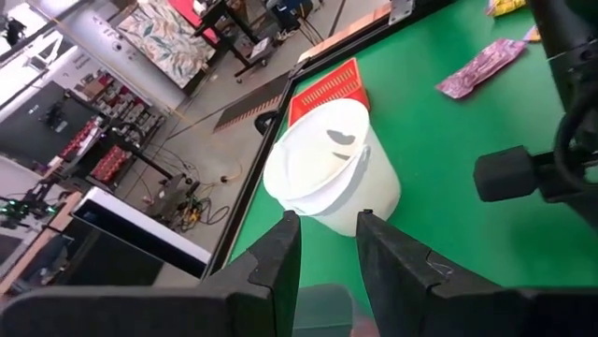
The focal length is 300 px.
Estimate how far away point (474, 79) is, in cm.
40.6
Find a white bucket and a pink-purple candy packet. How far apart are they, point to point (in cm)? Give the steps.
White bucket: pixel (331, 179), depth ≈ 29.2 cm
Pink-purple candy packet: pixel (499, 54), depth ≈ 40.6 cm
Difference across the image ≈ 29.1 cm
Depth difference = 40.6 - 29.2 = 11.4 cm
Distance = √(difference across the image² + depth difference²) = √(29.1² + 11.4²) = 31.3 cm
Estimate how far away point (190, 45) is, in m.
6.043
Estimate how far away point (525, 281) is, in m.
0.241
